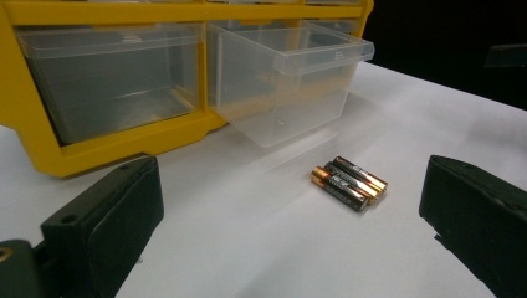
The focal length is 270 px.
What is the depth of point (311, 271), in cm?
16.5
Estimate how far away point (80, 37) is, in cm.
16.8
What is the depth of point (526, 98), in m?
0.528
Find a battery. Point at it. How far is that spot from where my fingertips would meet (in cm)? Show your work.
Where the fingertips would meet: pixel (286, 167), depth ≈ 11.4 cm
Battery: pixel (329, 183), depth ≈ 22.1 cm
Forward = object depth − fingertip depth = 22.1 − 11.4 = 10.7 cm
Right of the fingertips ≈ 4.5 cm
Down from the fingertips ≈ 2.0 cm
Straight-line distance = √(forward² + right² + down²) = √(10.7² + 4.5² + 2.0²) = 11.8 cm
